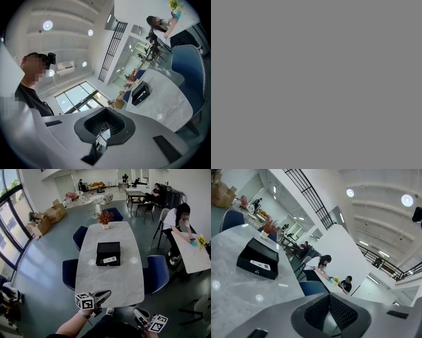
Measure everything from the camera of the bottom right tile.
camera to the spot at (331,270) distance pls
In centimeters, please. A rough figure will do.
289 centimeters
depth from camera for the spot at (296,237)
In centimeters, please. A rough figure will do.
699 centimeters
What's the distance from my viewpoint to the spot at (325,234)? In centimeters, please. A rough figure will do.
424 centimeters
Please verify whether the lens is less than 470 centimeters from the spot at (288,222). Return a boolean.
false
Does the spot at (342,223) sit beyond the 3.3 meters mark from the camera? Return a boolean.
true
